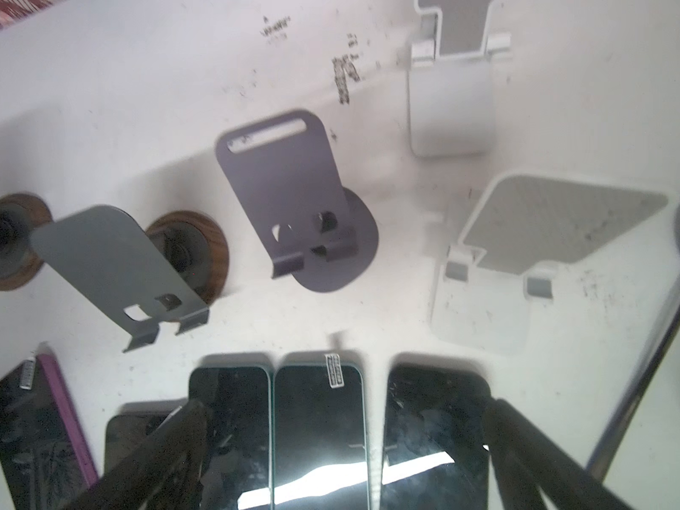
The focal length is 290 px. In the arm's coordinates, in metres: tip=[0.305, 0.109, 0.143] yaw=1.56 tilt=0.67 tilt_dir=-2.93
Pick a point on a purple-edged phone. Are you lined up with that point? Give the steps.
Purple-edged phone: at (44, 457)
Spot straight below the gripper: (374, 352)
Offset right in the image ~ -0.280 m
Offset up in the image ~ -0.083 m
Image right, in the arm's axes = (cos(yaw), sin(yaw)) = (cos(1.56), sin(1.56)) = (0.011, 1.000)
Image up, in the arm's axes = (-sin(yaw), cos(yaw)) = (-1.000, 0.011)
Move = offset right * image right + offset up * image up = -0.280 * (0.011, 1.000) + (-0.083) * (-1.000, 0.011) = (0.080, -0.281) m
New position = tip + move = (0.305, 0.109) + (0.080, -0.281) = (0.385, -0.172) m
Distance to move = sqrt(0.080**2 + (-0.281)**2) = 0.292 m
Lined up (within 0.02 m)? 0.292 >= 0.02, so no
